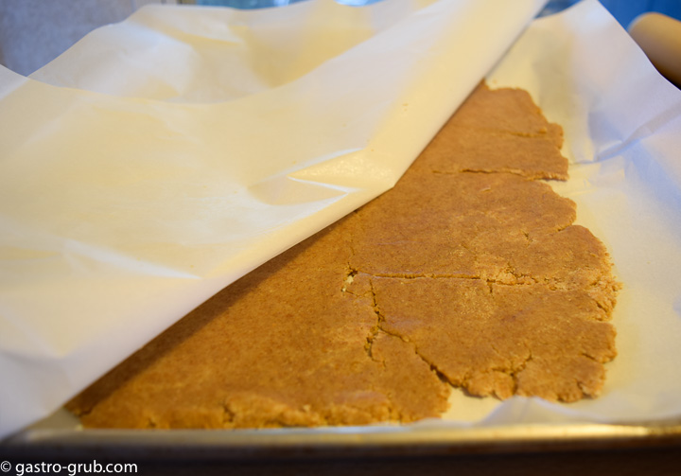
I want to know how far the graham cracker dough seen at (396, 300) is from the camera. ~0.390 m.
